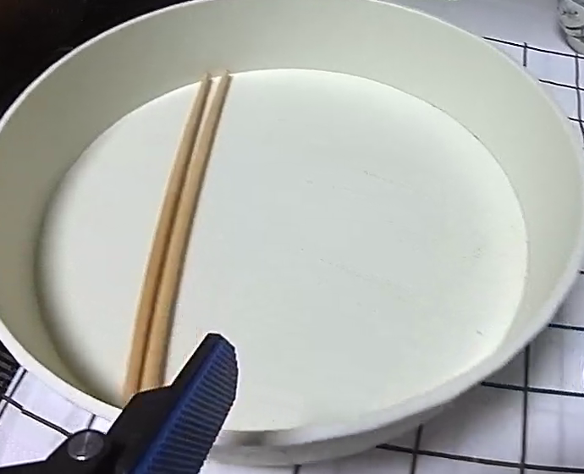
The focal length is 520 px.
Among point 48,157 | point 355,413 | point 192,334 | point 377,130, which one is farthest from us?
point 377,130

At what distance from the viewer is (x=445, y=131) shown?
1.007 ft

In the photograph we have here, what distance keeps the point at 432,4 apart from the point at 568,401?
17.05 inches

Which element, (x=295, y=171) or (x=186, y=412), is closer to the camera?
(x=186, y=412)

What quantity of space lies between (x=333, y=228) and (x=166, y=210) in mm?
87

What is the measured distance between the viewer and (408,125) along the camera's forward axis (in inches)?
12.30

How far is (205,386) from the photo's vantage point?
0.104m

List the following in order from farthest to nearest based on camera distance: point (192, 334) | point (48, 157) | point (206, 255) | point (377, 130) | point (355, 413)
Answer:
point (377, 130)
point (48, 157)
point (206, 255)
point (192, 334)
point (355, 413)

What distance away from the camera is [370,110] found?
0.323 m

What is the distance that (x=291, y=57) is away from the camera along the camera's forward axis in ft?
1.142

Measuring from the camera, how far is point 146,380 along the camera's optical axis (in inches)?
7.96

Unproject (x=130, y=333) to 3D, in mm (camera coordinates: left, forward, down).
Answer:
(74, 225, 43)

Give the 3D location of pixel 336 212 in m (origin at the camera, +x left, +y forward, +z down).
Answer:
(-0.023, 0.268, -0.013)

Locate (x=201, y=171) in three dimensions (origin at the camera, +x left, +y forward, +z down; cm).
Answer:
(5.1, 28.6, -3.5)

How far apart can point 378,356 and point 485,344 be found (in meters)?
0.048

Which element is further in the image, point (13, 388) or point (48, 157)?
point (48, 157)

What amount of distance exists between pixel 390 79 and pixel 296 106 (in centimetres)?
6.7

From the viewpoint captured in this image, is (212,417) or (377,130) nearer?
(212,417)

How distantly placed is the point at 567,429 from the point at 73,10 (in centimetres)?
40.7

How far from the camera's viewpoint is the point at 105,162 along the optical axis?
0.300 meters

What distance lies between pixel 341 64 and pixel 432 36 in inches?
2.82

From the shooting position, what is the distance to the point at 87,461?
0.077 m

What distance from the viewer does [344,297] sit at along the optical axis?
0.233 metres
